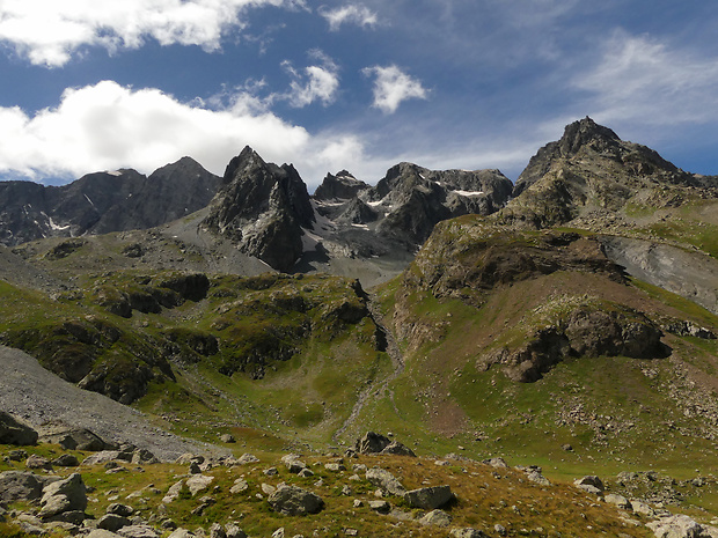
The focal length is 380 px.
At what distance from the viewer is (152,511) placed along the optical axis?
27734mm

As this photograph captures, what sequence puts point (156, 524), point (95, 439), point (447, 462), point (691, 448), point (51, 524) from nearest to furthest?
1. point (51, 524)
2. point (156, 524)
3. point (447, 462)
4. point (95, 439)
5. point (691, 448)

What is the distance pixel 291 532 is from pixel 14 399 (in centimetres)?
7953

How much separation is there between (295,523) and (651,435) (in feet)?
273

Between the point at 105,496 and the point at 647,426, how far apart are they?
312 feet

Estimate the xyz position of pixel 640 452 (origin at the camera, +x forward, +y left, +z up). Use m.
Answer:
(72.81, -54.33, -35.48)

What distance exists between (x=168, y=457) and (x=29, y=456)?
2771 cm

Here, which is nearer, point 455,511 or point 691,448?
point 455,511

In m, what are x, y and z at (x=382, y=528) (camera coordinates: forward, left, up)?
(24.19, -1.52, -16.60)

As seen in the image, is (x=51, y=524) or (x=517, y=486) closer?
(x=51, y=524)

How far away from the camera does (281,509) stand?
26406mm

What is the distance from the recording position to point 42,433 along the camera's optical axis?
174 ft

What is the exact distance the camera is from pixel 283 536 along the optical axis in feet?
76.4

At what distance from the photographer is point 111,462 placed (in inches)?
1758

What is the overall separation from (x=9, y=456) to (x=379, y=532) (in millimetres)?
39438

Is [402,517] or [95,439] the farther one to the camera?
[95,439]

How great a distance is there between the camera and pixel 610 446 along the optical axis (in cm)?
7750

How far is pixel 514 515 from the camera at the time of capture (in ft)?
95.6

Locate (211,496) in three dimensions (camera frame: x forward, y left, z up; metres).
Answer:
(29.59, 11.56, -17.87)

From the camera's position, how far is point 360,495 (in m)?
29.3

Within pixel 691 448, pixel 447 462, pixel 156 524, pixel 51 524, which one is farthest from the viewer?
pixel 691 448

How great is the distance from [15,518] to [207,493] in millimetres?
12727

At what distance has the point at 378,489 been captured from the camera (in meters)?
29.8
